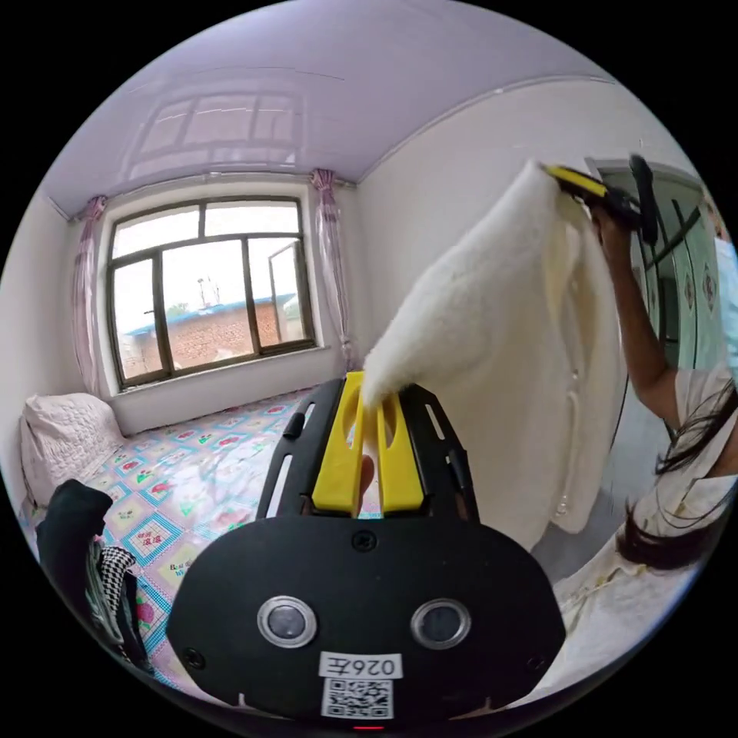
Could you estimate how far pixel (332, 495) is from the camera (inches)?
The depth of pixel (332, 495) is 2.5 inches.

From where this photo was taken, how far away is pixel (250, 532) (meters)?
Seen from the camera, pixel (250, 532) lies at a depth of 0.045 meters.

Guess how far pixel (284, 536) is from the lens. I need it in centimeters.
The distance from the camera to pixel (284, 536) is 4.6 centimeters.

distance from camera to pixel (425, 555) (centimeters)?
Pixel (425, 555) appears at a camera distance of 4.2 centimeters.

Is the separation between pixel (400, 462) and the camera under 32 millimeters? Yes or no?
No

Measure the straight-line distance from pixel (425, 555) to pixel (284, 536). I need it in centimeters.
The Euclidean distance from pixel (425, 555) to pixel (284, 536) measures 3.7 centimeters.

